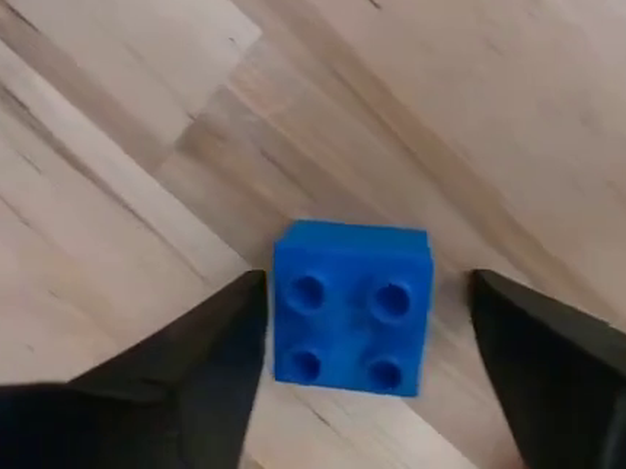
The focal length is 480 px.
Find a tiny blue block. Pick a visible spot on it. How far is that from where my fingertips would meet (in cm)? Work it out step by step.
Where the fingertips would meet: pixel (377, 289), depth ≈ 10.9 cm
Tiny blue block: pixel (353, 270), depth ≈ 9.4 cm
Forward = object depth - fingertip depth = 9.4 - 10.9 = -1.5 cm
Right of the fingertips ≈ -0.6 cm
Down from the fingertips ≈ -0.6 cm
Distance = √(forward² + right² + down²) = √((-1.5)² + (-0.6)² + (-0.6)²) = 1.7 cm
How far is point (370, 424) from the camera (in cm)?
12.2
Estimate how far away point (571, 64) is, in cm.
9.6
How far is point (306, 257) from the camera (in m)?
0.094
